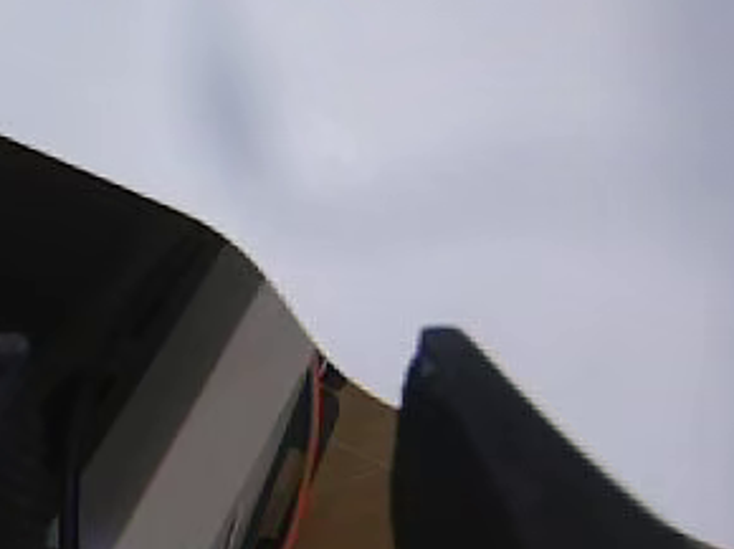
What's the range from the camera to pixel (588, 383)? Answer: 0.311 m
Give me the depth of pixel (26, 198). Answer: 0.536 m
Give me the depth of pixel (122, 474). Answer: 0.600 m
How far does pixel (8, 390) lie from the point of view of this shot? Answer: 0.104 m
